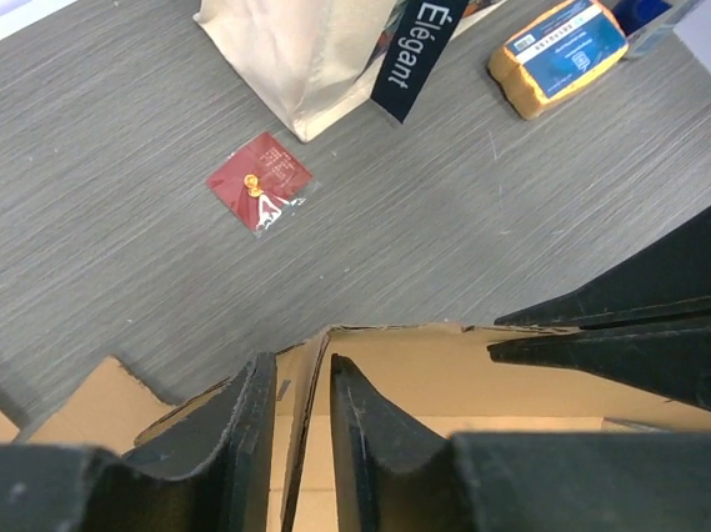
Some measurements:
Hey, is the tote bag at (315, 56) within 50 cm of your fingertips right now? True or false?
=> True
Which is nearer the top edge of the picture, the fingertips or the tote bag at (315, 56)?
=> The tote bag at (315, 56)
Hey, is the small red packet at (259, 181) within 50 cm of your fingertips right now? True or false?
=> True
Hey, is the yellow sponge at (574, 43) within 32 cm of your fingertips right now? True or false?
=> False
